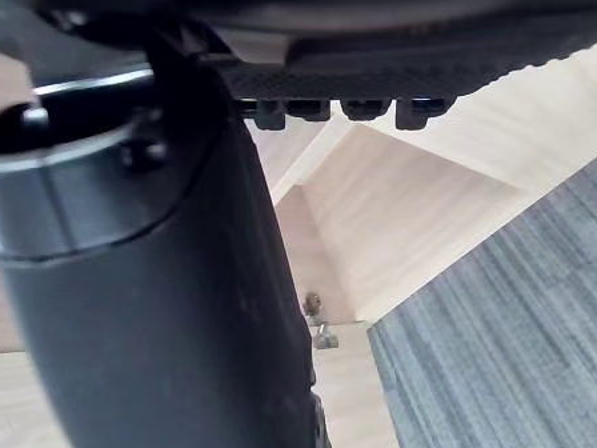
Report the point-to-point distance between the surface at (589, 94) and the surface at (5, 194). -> About 56.1 centimetres
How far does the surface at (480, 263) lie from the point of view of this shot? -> About 72.8 centimetres
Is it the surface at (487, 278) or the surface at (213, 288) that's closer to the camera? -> The surface at (213, 288)
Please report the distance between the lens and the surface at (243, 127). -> About 6.5 centimetres
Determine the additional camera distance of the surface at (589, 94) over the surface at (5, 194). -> About 39.9 centimetres
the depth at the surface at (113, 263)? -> About 5.1 centimetres
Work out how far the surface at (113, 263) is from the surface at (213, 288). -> About 1.3 centimetres
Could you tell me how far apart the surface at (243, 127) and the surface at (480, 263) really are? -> About 74.9 centimetres
